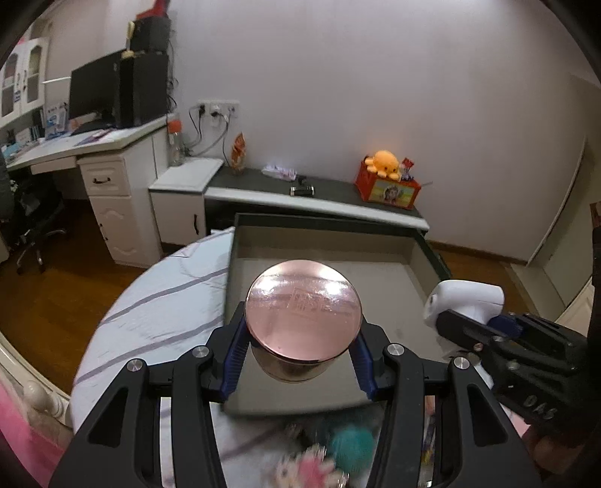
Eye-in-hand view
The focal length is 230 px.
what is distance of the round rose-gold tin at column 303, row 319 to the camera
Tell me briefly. The round rose-gold tin at column 303, row 319 appears at a camera distance of 0.085 meters.
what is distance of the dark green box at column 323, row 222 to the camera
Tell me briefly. The dark green box at column 323, row 222 appears at a camera distance of 0.307 meters.
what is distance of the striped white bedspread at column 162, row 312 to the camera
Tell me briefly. The striped white bedspread at column 162, row 312 appears at a camera distance of 0.219 meters.
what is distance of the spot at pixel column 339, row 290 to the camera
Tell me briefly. The spot at pixel column 339, row 290 appears at a camera distance of 0.094 meters.
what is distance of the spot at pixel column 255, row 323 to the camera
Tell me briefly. The spot at pixel column 255, row 323 appears at a camera distance of 0.082 meters.
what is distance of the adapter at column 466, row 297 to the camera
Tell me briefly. The adapter at column 466, row 297 appears at a camera distance of 0.113 meters.
